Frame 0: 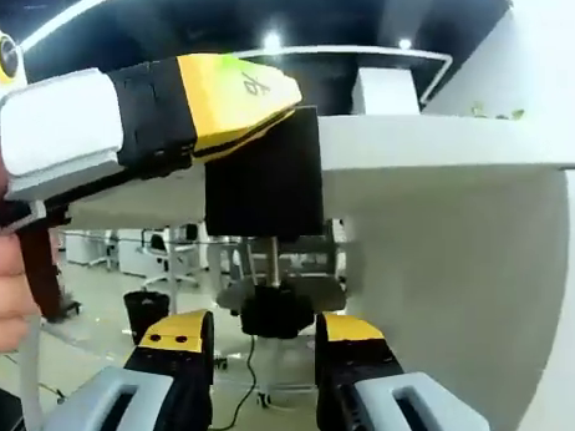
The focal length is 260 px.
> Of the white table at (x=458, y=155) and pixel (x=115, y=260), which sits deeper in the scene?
pixel (x=115, y=260)
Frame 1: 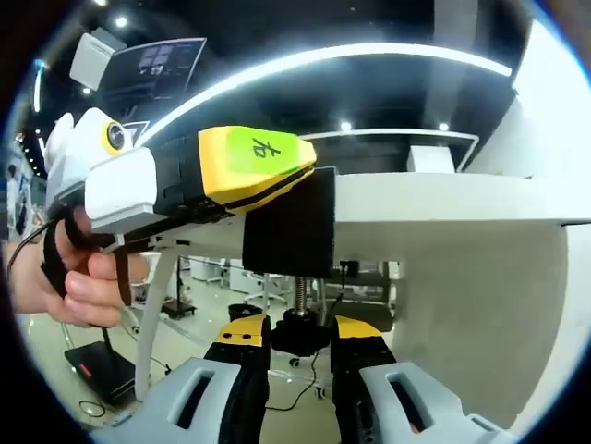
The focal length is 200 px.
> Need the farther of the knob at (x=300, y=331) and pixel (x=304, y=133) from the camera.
pixel (x=304, y=133)
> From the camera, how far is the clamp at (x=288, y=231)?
0.094 m
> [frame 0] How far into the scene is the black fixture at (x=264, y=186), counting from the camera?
0.105 m
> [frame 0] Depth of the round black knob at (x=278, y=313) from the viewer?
0.113 m
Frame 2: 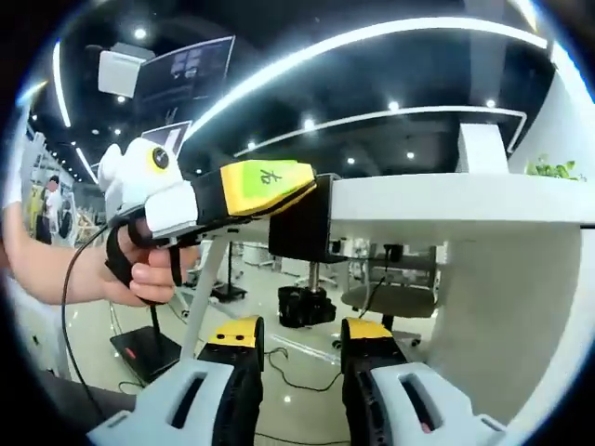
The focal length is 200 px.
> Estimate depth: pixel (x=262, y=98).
2.850 m
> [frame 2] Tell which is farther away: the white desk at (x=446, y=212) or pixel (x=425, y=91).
pixel (x=425, y=91)
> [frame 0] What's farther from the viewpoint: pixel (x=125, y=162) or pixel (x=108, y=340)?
pixel (x=108, y=340)
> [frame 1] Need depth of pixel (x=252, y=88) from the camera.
2.351 m
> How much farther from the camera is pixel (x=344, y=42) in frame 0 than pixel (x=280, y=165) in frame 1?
2.818 m
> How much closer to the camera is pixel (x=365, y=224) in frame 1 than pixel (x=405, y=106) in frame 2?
2.478 m
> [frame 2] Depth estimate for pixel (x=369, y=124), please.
3.258 m
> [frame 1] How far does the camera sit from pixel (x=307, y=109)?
2.808 m
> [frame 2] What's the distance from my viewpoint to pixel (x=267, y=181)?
0.097 m
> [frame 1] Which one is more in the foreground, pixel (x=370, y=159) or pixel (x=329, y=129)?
pixel (x=329, y=129)
